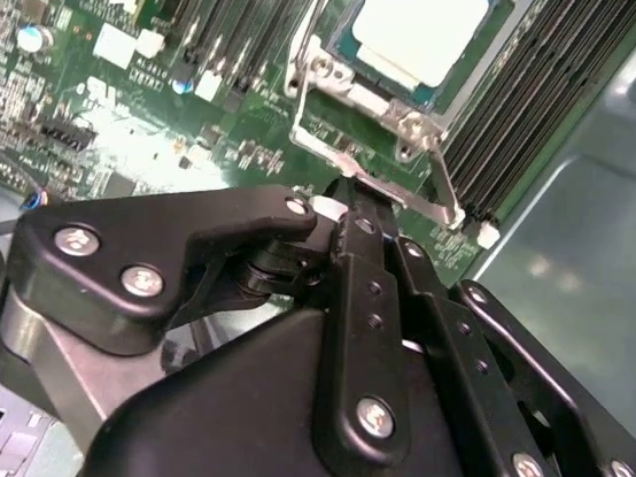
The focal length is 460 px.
The 3D distance between the spot at column 146, row 139 and the spot at column 566, row 379 comes to 17.0 cm.
The spot at column 146, row 139 sits 18.8 cm from the camera.
The z-distance from the camera to the spot at column 140, row 146 is 18.9 cm.
